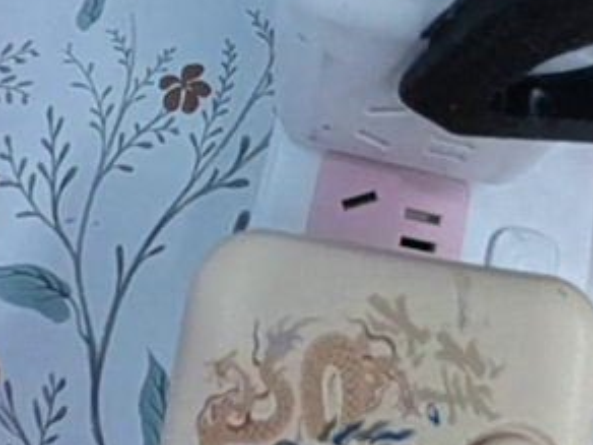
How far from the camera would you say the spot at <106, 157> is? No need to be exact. roughly 7 inches
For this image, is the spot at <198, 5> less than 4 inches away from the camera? no
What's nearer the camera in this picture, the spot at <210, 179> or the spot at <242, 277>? the spot at <242, 277>
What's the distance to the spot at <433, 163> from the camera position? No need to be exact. roughly 6 inches
